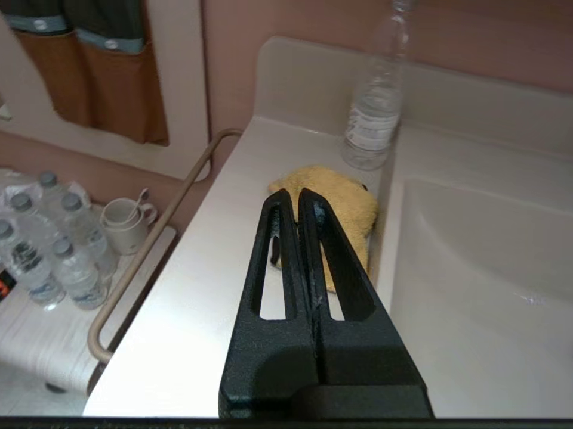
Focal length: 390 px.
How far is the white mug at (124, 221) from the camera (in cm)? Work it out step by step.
Actual size ≈ 11.9 cm
Edge pixels: (112, 247), (135, 201)
Size in pixels = √((135 - 112)² + (247 - 201)²) = 51 px
Distance from the camera = focal length × actual size / size in pixels = 390 × 11.9 / 51 = 91.0 cm
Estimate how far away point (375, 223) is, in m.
0.47
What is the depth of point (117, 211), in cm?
90.5
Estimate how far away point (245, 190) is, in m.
0.52
